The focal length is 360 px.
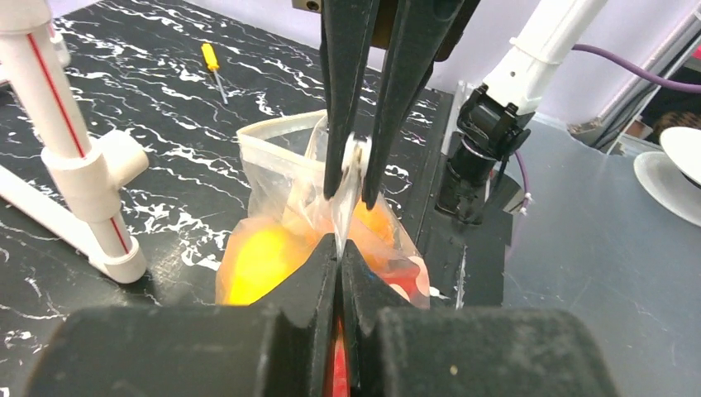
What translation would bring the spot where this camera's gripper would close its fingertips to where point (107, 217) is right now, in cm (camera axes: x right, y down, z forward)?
(-18.2, -0.6, 12.6)

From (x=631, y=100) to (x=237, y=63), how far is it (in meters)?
0.735

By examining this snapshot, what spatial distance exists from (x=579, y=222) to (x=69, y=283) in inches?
26.64

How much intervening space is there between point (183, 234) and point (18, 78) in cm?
24.8

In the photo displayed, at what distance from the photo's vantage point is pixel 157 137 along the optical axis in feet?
1.646

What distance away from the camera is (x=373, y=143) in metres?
0.132

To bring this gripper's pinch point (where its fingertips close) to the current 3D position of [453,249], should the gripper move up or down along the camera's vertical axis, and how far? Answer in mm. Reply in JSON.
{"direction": "down", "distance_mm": 45}

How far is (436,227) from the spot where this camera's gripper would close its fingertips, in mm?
368

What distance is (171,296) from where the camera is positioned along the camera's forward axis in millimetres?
363

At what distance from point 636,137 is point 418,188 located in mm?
572

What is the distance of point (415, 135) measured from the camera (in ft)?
2.049

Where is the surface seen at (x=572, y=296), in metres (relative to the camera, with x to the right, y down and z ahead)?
(0.296, 0.123, 0.459)

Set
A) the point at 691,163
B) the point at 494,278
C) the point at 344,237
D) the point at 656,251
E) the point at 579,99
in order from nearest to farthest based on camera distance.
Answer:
1. the point at 344,237
2. the point at 494,278
3. the point at 656,251
4. the point at 691,163
5. the point at 579,99

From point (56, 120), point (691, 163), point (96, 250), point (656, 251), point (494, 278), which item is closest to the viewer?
point (56, 120)

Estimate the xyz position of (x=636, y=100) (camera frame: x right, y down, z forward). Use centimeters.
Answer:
(54.0, -18.7, 65.0)

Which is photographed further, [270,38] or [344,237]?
[270,38]

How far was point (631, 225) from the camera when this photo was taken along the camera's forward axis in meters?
0.576

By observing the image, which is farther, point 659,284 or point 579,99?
point 579,99

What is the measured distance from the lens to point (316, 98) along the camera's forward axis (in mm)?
637

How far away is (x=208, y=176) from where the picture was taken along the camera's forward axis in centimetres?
47.3

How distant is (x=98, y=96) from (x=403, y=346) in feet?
2.129

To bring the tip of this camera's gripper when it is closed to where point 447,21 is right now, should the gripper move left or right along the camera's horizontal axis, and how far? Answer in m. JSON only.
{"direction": "right", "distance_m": 0.034}

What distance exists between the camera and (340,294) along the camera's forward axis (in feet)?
0.323

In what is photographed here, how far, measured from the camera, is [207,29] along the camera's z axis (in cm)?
71.9

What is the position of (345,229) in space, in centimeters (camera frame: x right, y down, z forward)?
(0.0, 1.0, 13.6)

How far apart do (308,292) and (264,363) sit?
0.179 feet

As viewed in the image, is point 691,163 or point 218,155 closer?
point 218,155
